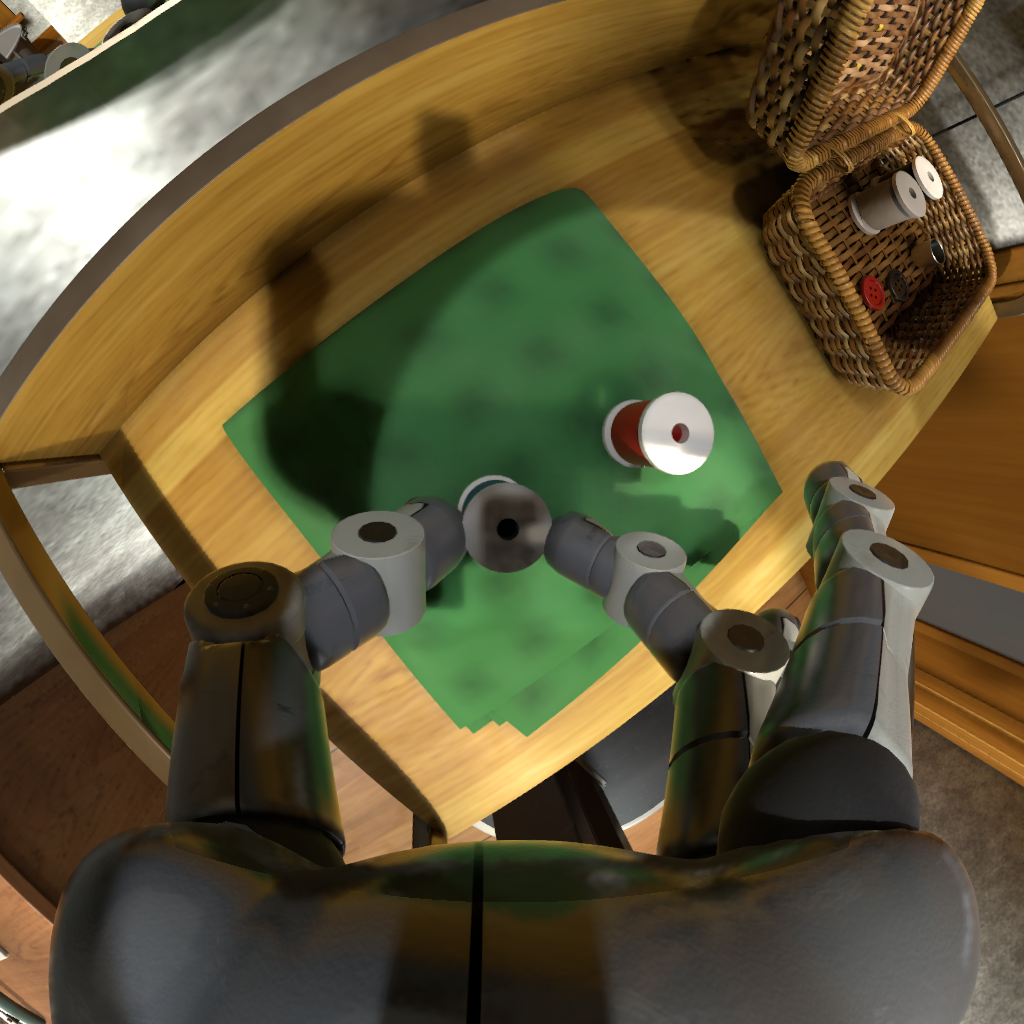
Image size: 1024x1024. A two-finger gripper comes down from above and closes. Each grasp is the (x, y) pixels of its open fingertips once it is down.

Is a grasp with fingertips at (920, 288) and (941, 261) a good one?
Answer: No

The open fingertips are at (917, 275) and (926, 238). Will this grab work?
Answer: Yes

